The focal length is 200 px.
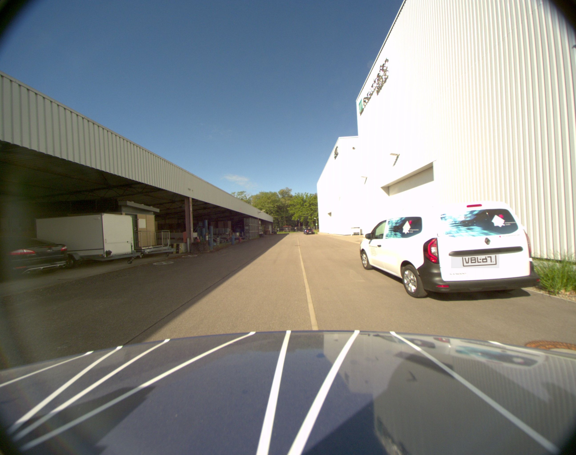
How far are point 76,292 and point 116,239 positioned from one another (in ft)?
14.6

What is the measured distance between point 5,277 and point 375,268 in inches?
440

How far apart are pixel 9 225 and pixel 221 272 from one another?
13.2m

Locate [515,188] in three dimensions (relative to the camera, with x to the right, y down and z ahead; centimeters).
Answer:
(717, -129, 642)

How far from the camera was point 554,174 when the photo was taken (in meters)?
5.42

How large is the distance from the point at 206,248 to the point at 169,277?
270 inches

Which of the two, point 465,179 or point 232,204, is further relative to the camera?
point 232,204

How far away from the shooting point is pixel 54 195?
14.7m

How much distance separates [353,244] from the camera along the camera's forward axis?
17.0 meters

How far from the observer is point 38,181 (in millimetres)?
11766

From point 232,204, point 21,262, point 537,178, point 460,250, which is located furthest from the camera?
point 232,204

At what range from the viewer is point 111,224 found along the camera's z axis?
30.4 ft

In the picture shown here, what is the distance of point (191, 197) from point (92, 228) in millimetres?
6079

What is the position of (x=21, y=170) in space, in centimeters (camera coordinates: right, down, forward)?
(-1336, -296, 1010)

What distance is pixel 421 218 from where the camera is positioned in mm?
3824

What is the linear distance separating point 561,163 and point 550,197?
0.89 metres

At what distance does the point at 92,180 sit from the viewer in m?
12.9

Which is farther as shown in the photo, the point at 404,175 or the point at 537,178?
the point at 404,175

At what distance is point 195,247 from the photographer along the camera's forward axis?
539 inches

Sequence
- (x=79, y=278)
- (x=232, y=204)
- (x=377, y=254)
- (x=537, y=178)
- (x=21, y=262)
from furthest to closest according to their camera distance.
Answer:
1. (x=232, y=204)
2. (x=79, y=278)
3. (x=21, y=262)
4. (x=537, y=178)
5. (x=377, y=254)

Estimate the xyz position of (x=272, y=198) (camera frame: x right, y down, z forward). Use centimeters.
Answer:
(-651, -1185, 7723)

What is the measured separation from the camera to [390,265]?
4.70m

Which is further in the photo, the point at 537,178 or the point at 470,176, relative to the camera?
the point at 470,176
